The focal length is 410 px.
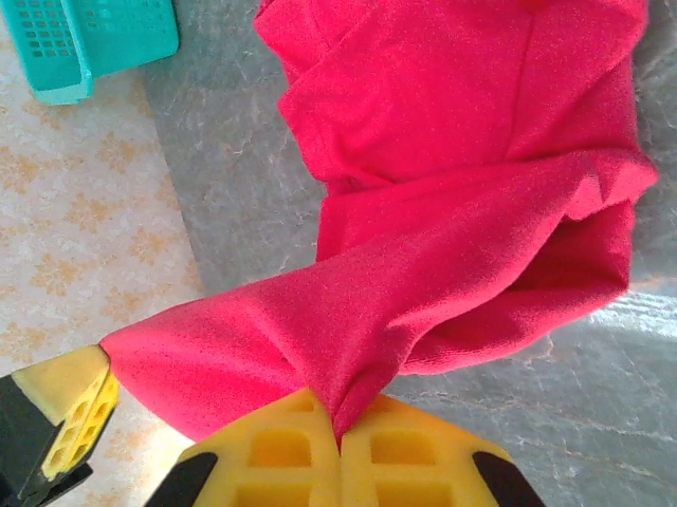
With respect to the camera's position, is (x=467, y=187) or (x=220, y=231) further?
(x=220, y=231)

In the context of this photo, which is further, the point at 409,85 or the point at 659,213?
the point at 409,85

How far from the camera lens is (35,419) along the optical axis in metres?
0.20

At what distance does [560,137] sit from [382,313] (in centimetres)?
13.3

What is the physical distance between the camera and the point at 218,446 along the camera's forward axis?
0.07 metres

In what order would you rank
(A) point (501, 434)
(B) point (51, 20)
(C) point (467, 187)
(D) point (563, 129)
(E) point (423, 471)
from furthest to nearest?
(B) point (51, 20), (A) point (501, 434), (C) point (467, 187), (D) point (563, 129), (E) point (423, 471)

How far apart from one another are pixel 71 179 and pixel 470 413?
56.7 centimetres

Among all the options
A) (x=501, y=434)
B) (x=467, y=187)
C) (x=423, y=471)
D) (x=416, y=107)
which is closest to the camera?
(x=423, y=471)

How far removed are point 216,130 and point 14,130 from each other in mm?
290

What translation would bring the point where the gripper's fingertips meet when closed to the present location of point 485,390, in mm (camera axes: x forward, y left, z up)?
(190, -97, -61)

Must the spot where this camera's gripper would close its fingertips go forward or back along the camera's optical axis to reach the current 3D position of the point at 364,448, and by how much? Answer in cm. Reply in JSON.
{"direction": "back", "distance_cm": 2.8}

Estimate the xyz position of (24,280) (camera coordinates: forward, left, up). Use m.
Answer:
(0.529, 0.411, -0.039)

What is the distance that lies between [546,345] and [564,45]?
0.16 m

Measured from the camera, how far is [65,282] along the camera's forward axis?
1.835 ft

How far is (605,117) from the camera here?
165 millimetres

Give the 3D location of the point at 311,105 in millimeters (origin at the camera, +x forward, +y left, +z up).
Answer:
(287, 22, 101)

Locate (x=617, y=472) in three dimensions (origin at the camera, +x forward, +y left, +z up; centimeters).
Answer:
(23.2, -15.6, -12.7)

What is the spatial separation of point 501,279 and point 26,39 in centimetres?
61.4

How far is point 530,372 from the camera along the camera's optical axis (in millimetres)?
252

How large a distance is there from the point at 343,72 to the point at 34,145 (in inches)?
18.68

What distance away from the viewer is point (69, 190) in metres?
0.55

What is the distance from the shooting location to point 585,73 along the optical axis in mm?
164

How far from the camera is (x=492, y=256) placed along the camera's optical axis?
0.12 m

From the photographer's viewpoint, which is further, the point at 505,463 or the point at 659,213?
the point at 659,213

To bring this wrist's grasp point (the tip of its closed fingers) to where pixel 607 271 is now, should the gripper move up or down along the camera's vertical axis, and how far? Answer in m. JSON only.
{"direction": "up", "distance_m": 0.026}

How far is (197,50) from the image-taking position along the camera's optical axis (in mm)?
401

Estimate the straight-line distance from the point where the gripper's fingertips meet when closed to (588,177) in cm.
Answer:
12.7
